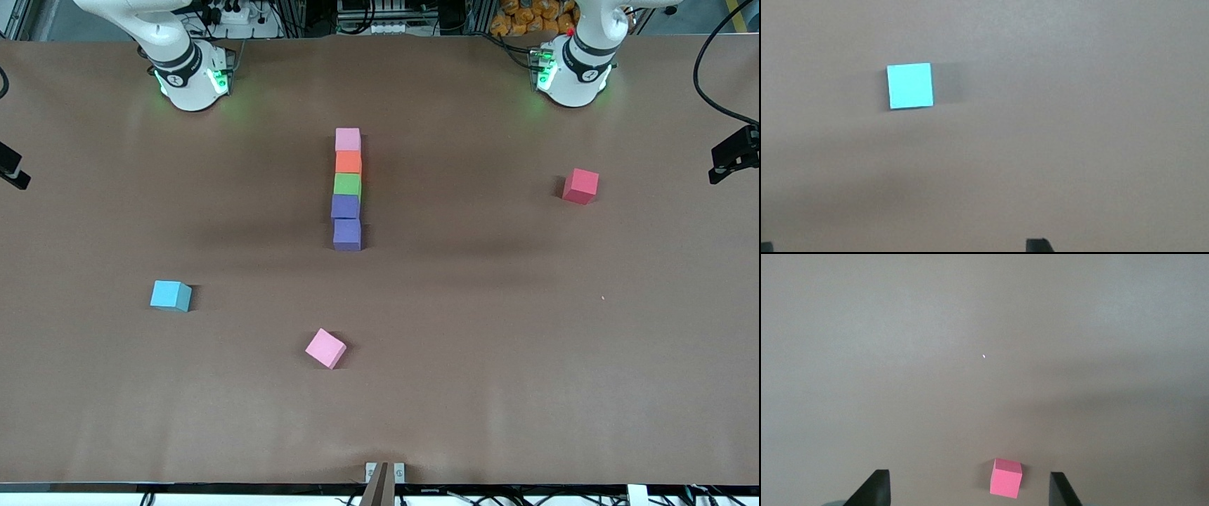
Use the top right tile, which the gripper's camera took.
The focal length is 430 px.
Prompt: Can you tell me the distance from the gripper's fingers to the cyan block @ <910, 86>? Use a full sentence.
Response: The cyan block @ <910, 86> is located 422 millimeters from the end effector's fingertips.

